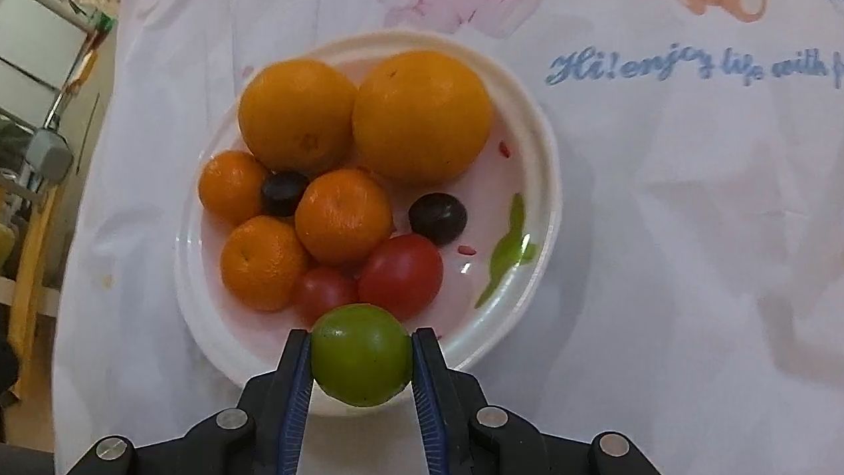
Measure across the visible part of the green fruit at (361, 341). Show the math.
Physical size ≈ 3.1 cm
Edges: (361, 304), (361, 406)
Size in pixels = 406 − 304 = 102 px
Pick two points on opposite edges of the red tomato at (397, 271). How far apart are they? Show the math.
Physical size ≈ 3.1 cm
Edges: (369, 258), (438, 291)
Size in pixels = √((438 − 369)² + (291 − 258)²) = 76 px
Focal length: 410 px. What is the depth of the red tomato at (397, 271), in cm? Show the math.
Distance from the camera = focal length × physical size ÷ size in pixels = 410 × 3.1 ÷ 76 = 16.7 cm
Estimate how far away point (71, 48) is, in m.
1.864
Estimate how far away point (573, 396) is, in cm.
13.0
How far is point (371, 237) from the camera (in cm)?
17.2
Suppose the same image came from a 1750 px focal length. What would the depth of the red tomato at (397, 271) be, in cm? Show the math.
Distance from the camera = focal length × physical size ÷ size in pixels = 1750 × 3.1 ÷ 76 = 71.4 cm
